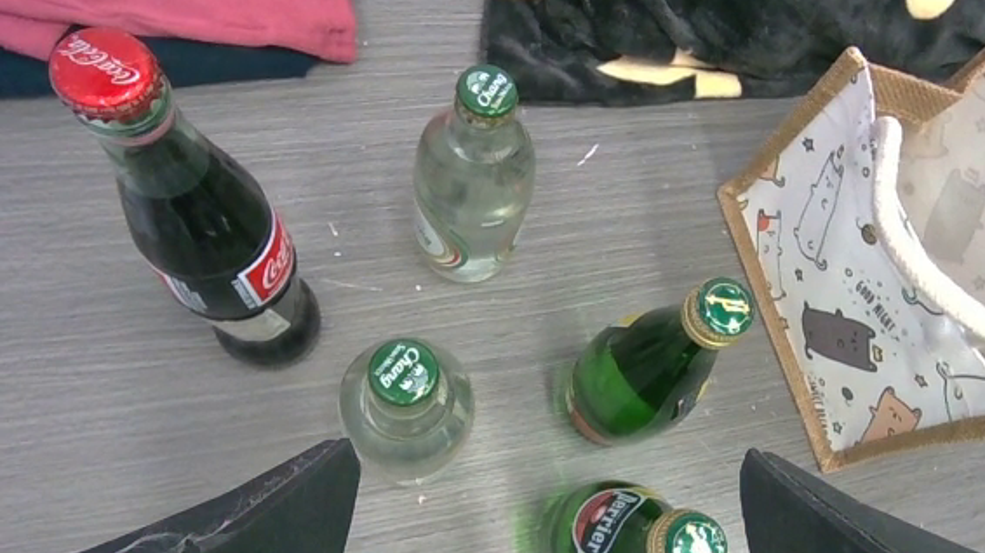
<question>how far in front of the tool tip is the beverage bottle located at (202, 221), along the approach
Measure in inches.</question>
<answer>The beverage bottle located at (202, 221) is 4.8 in ahead.</answer>
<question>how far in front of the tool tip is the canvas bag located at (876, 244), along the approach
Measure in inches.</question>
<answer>The canvas bag located at (876, 244) is 8.4 in ahead.</answer>
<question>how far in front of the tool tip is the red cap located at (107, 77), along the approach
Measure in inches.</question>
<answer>The red cap located at (107, 77) is 4.0 in ahead.</answer>
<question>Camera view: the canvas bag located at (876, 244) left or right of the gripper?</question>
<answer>From what I can see, right.</answer>
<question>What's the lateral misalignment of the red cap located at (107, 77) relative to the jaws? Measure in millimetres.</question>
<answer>My estimate is 124 mm to the left.</answer>
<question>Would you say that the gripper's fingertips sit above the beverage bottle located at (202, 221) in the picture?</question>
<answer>No.</answer>
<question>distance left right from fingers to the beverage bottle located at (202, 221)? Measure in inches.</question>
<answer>Should be 5.1 in to the left.</answer>
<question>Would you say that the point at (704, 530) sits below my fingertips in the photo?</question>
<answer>Yes.</answer>
